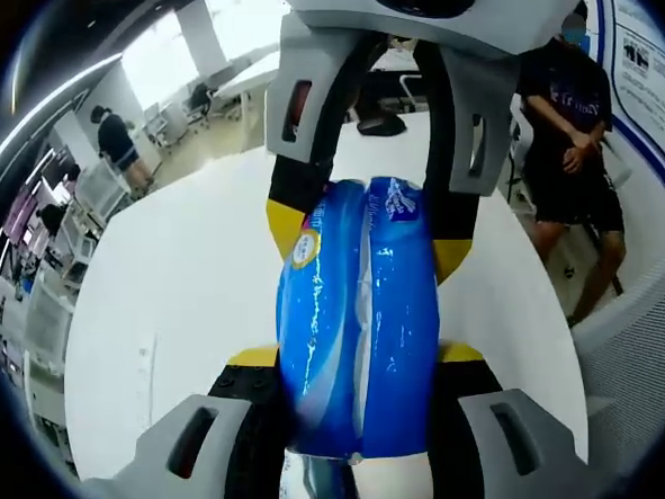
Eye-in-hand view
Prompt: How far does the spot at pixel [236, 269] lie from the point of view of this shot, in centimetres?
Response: 32.2 cm, roughly.

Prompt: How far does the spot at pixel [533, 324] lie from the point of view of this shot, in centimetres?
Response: 18.1 cm, roughly.

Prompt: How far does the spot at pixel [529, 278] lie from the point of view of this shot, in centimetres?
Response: 21.0 cm, roughly.

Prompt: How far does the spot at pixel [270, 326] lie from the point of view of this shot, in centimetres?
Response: 26.2 cm, roughly.

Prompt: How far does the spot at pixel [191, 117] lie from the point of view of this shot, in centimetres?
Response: 324.0 cm, roughly.

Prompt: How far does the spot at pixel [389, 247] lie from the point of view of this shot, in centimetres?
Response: 9.8 cm, roughly.

